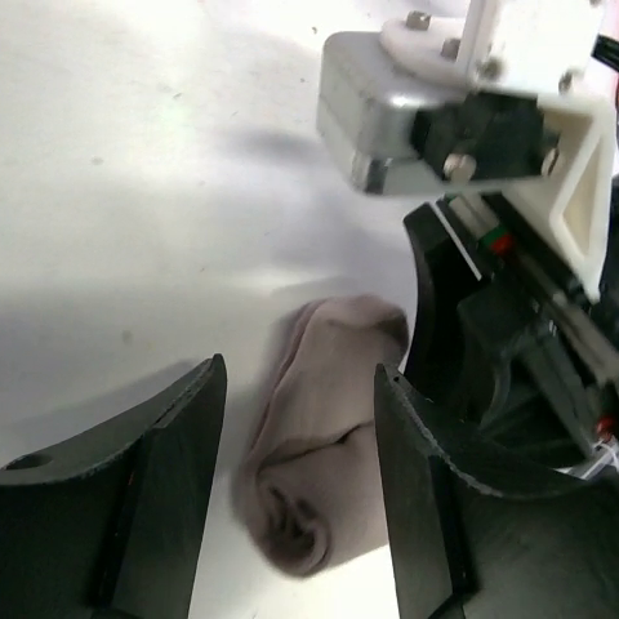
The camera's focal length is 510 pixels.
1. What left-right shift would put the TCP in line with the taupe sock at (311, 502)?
My estimate is 0.4 centimeters to the right.
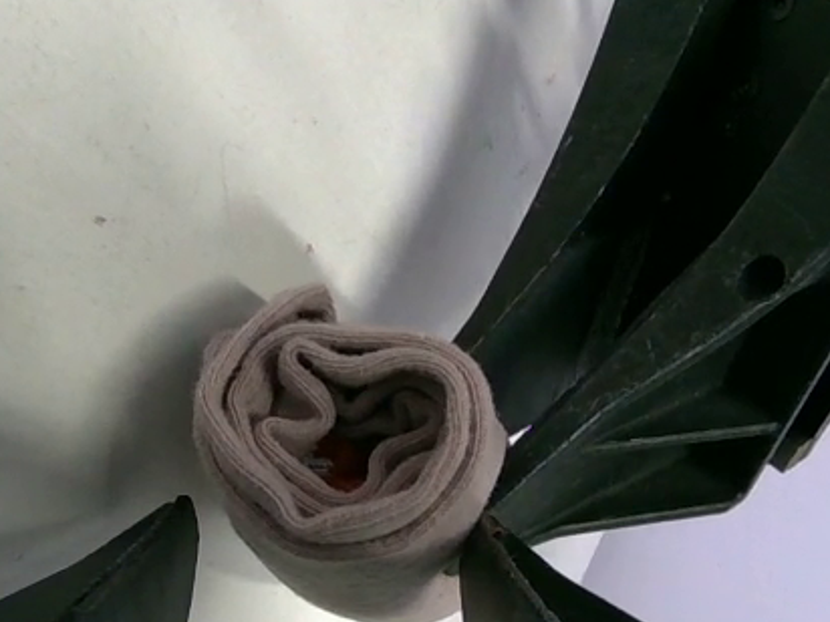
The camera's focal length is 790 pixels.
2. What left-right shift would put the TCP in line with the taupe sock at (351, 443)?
My estimate is 0.5 centimeters to the right.
